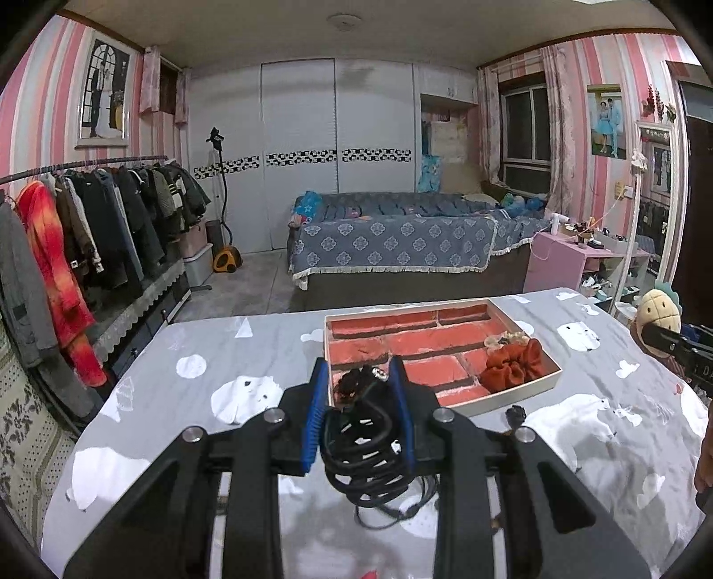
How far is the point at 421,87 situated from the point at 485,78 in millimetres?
877

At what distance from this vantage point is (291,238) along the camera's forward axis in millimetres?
2588

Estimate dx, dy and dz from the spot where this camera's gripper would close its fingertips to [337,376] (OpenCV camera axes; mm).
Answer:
(-28, 86, 254)

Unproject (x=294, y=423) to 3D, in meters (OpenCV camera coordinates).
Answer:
(-0.019, 0.040, 0.074)

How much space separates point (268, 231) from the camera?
3309 millimetres

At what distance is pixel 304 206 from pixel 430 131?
82.45 inches

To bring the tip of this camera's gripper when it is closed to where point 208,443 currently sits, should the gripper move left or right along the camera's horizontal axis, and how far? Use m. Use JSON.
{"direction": "left", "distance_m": 0.042}

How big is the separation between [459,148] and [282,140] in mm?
2380

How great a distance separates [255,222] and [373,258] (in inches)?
89.45

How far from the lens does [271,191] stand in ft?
10.263

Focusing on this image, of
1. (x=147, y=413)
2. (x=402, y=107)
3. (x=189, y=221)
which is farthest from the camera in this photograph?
(x=402, y=107)

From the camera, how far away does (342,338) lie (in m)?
0.472

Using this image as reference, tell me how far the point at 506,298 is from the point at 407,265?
1.058m

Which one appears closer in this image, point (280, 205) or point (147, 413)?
point (147, 413)

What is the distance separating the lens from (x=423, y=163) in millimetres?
3273

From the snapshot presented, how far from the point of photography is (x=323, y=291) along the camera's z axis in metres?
1.598

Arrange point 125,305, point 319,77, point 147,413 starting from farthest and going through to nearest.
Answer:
point 319,77 > point 125,305 > point 147,413

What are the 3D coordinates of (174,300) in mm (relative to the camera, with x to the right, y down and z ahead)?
(-1552, 67, 1959)

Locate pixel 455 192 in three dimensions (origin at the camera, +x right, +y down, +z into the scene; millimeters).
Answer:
(1344, -1366, 3412)

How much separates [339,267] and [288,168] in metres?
2.177

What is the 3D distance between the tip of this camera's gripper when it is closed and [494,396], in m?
0.246

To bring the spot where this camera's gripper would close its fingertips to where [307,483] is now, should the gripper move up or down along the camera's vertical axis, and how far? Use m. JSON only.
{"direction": "down", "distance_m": 0.162}

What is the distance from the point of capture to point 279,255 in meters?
3.282

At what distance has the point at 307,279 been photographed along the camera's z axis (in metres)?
1.541

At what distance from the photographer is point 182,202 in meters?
1.804

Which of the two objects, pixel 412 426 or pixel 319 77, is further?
pixel 319 77

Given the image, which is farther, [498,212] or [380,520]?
[498,212]
